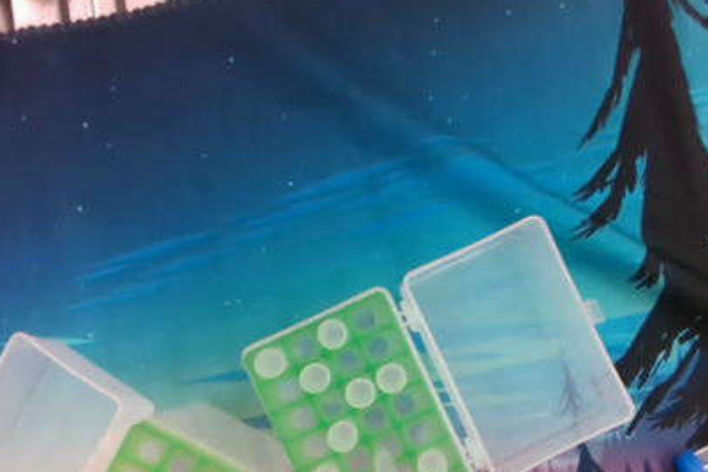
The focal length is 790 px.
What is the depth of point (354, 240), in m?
0.56
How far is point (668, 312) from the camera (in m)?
0.56
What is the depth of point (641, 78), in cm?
55.9
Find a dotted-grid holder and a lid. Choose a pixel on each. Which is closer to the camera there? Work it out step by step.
Dotted-grid holder: at (342, 383), depth ~ 42.1 cm
Lid: at (494, 310), depth ~ 55.7 cm
Depths: 42.1 < 55.7
Answer: dotted-grid holder
